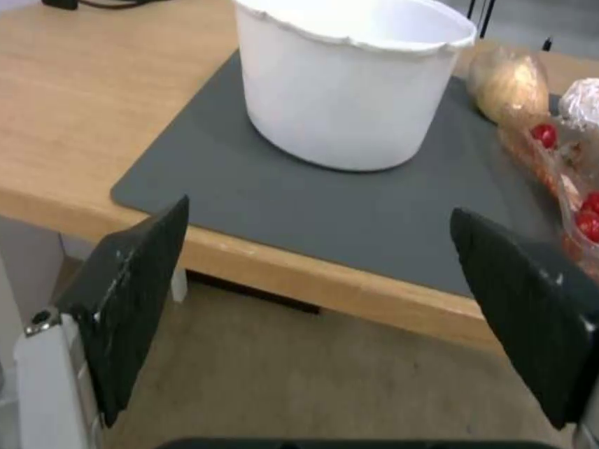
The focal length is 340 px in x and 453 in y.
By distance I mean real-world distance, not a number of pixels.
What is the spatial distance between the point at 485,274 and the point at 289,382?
993 mm

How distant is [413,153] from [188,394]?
0.879 m

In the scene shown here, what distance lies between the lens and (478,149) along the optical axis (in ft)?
1.222

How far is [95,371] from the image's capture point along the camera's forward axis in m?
0.073

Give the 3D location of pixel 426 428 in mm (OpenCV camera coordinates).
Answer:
(364, 439, 992)

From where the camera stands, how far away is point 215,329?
112.8 centimetres

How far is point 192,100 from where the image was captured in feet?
1.207

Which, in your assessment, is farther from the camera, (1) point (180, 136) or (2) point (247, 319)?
(2) point (247, 319)

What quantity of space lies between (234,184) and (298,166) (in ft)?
0.203

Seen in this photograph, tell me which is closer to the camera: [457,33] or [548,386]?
[548,386]

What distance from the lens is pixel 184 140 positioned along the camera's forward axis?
12.33 inches

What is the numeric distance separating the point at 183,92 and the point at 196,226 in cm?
18.7

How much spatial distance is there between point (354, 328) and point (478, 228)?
3.666 ft

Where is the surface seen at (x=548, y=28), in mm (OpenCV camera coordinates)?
(1843, -1090, 2542)

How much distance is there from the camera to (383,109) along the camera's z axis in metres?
0.278

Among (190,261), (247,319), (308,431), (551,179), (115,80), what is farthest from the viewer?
(247,319)

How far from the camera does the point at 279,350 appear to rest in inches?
43.34

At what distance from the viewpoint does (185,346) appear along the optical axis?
1.075 metres

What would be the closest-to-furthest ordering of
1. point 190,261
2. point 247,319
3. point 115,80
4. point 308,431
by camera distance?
point 190,261 < point 115,80 < point 308,431 < point 247,319

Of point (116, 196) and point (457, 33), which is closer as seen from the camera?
point (116, 196)

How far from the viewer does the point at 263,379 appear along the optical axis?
1.032 metres

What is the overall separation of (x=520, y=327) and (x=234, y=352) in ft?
3.479

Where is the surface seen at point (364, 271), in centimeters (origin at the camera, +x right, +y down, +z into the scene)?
(4.4, 2.4, 23.5)
